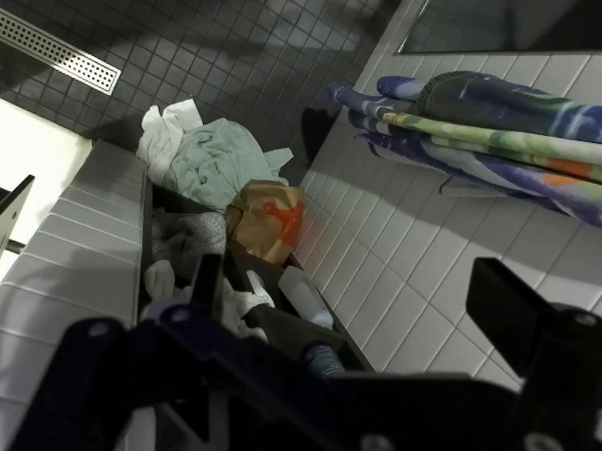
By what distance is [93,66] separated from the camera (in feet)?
3.248

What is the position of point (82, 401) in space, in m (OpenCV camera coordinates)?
(-0.040, 0.033, 0.082)

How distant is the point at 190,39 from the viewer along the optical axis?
100.5 centimetres

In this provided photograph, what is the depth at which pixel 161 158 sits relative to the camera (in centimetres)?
101.1

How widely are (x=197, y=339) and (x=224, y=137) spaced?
94.8cm

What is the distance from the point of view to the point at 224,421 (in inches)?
3.81

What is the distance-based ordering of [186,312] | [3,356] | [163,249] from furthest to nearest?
[163,249]
[3,356]
[186,312]

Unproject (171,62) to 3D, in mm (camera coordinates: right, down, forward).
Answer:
(-291, -365, 1013)

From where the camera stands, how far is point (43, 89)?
98.8 centimetres

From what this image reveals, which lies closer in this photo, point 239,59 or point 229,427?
point 229,427

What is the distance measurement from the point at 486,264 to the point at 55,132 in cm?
113.3

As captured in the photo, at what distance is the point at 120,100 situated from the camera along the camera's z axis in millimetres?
1022

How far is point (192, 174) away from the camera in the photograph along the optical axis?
0.989 meters

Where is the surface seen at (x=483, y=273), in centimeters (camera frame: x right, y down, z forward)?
(6.0, 1.6, 15.7)

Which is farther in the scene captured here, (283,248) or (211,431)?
(283,248)

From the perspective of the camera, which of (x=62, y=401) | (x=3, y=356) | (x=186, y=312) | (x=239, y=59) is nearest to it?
(x=62, y=401)

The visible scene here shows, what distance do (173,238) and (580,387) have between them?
0.727m

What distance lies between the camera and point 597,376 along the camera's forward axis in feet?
0.305

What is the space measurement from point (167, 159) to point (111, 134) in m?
0.162

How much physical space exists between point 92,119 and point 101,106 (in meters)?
0.037

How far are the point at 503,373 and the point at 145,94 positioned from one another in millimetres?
899

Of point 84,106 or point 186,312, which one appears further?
point 84,106

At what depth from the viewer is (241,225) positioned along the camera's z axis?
0.904m
